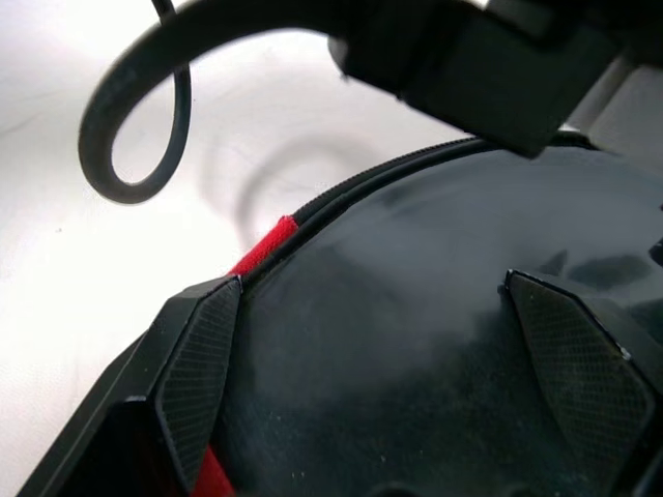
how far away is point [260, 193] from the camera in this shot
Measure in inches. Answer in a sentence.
It's 5.7 inches away.
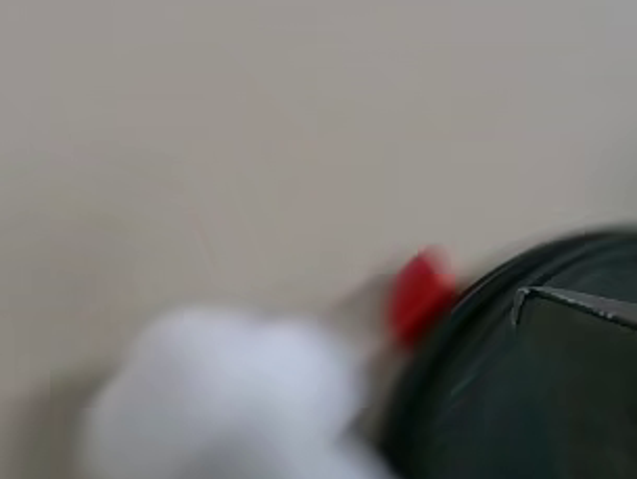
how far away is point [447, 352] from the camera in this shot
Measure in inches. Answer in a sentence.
It's 7.6 inches away.
